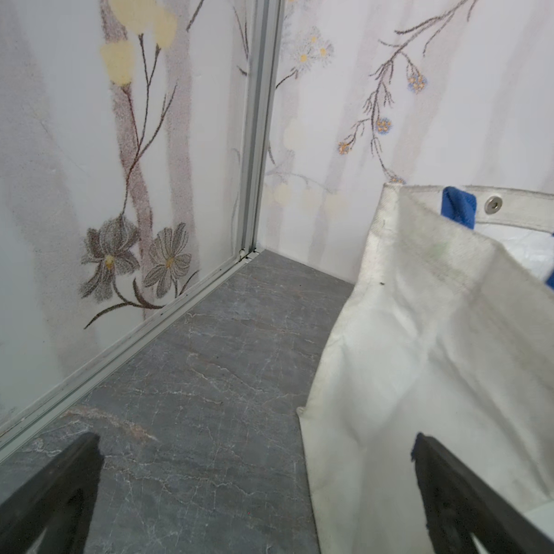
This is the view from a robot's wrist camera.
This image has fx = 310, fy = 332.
Projected onto the approach axis, the distance from the fingertips to the canvas bag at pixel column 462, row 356 comes to 6.0cm.
To reach the canvas bag, the hand has to go right.
